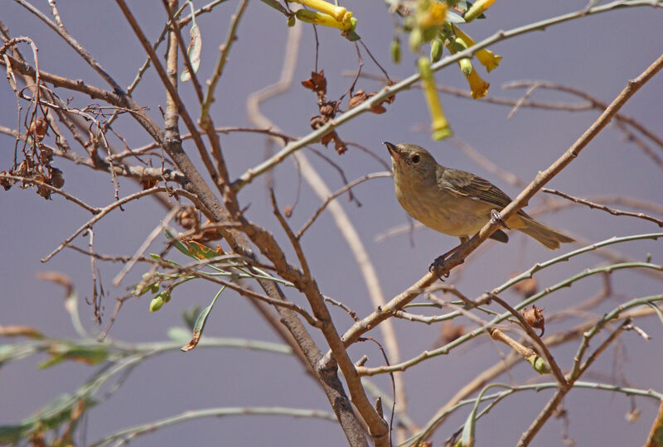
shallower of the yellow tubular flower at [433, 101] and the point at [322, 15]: The yellow tubular flower at [433, 101]
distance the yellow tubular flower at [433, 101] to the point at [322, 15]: 18.7 centimeters
